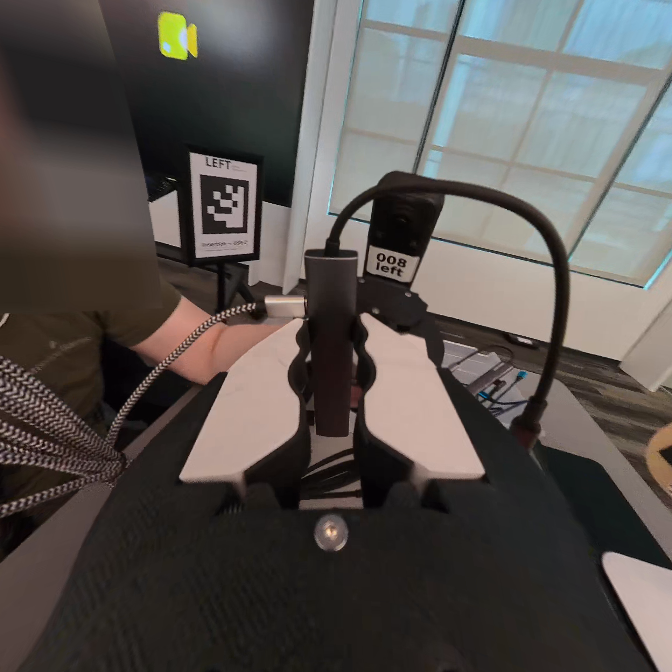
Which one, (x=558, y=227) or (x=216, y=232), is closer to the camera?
(x=216, y=232)

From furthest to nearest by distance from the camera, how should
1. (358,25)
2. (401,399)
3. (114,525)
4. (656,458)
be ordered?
1. (358,25)
2. (656,458)
3. (401,399)
4. (114,525)

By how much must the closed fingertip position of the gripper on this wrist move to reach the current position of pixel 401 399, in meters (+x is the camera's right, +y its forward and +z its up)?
(0.020, -0.062, -0.026)

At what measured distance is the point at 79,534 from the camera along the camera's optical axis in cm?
26.9

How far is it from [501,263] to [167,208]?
9.976 ft

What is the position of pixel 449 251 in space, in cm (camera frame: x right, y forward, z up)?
(107.9, 267.8, 79.9)

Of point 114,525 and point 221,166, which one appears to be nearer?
point 114,525

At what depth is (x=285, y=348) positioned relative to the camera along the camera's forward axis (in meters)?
0.104

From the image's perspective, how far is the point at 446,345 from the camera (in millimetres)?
541

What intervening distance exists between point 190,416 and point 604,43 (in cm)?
340.6

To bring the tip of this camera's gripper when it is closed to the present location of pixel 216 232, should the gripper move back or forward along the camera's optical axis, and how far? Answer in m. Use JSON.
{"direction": "forward", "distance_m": 0.679}

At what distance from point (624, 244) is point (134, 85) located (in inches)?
142.61

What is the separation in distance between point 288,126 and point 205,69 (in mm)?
406

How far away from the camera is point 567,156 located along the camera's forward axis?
2283 mm

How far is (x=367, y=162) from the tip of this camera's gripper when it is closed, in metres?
2.878

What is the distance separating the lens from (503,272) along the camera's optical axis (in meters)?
2.667

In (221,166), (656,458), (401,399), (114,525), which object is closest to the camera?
(114,525)

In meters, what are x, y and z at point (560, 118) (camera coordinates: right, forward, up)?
(1.747, 2.190, 1.690)

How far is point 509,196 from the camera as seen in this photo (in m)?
0.089

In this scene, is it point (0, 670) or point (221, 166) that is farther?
point (221, 166)

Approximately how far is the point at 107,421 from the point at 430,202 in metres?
0.561

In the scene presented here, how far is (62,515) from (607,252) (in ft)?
11.784

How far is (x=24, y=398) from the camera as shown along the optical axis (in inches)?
4.16

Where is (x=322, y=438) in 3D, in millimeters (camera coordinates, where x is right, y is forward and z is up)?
(-20, 421, -153)

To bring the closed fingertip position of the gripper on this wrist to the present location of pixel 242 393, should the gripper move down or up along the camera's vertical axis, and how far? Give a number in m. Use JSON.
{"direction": "down", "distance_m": 0.025}

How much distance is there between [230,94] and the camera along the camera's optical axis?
3.952 feet

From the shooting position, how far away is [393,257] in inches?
8.60
